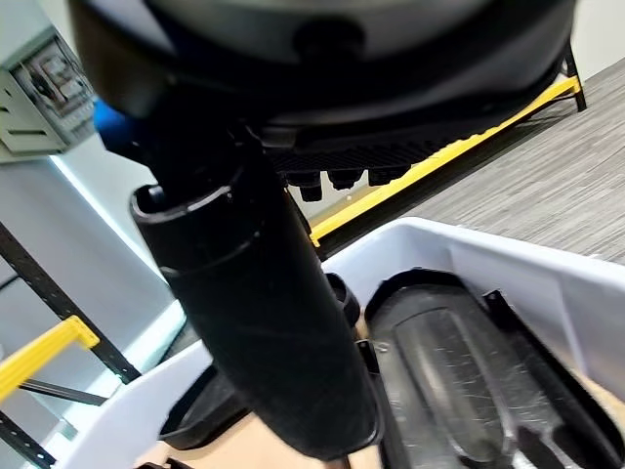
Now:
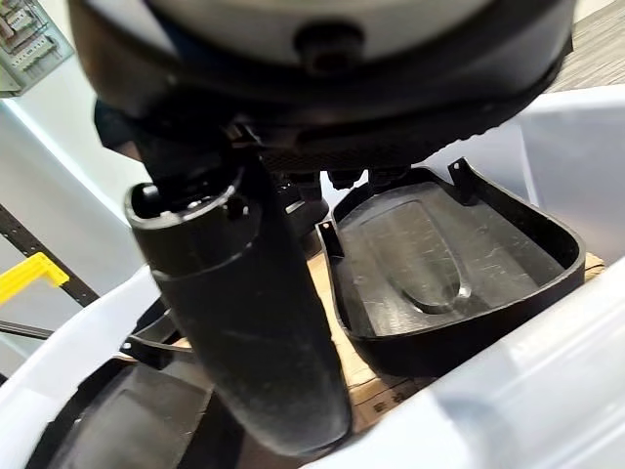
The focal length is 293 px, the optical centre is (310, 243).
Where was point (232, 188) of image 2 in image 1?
moved
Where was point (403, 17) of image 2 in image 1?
on the gripper
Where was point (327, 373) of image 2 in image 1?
on the gripper
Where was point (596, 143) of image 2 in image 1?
out of view
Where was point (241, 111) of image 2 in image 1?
on the gripper
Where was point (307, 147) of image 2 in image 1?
on the gripper
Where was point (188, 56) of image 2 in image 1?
on the gripper
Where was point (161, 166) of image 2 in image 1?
on the gripper
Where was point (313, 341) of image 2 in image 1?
on the gripper
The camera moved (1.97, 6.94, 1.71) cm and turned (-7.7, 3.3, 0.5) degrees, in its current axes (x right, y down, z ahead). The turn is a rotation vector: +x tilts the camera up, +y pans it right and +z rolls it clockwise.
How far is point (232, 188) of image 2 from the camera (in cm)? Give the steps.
Same point in image 1: it moved, so can't triangulate
Estimated depth ≈ 6.2 cm
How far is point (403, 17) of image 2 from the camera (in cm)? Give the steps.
Same point in image 1: it moves with the camera, so can't triangulate
Estimated depth ≈ 4.3 cm
